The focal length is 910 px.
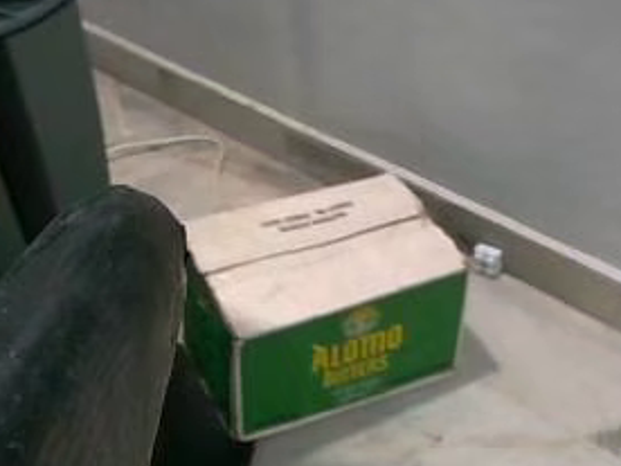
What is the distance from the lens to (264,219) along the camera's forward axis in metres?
1.066

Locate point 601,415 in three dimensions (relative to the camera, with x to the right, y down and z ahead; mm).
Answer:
(344, 216, 1048)

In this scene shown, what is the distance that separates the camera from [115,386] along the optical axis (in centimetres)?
7.9

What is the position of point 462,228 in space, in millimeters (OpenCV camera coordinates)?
(212, -5, 1253)

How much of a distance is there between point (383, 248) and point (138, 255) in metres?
0.946

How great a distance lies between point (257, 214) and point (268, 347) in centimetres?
18.0

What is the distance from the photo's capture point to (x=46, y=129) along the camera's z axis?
0.986 m

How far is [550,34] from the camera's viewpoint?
1002 mm

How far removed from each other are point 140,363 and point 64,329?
1.2 cm

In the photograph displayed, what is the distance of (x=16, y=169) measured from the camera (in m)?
0.814

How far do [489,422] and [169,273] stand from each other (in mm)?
1007

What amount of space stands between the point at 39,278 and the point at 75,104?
0.990 metres

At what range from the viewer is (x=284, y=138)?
142.0 cm

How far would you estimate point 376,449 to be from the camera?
1039mm

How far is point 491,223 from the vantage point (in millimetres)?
1209

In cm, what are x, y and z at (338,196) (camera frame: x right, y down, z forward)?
(3.6, -4.2, 110.0)

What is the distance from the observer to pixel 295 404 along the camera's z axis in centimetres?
102.9

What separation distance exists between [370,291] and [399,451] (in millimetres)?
196
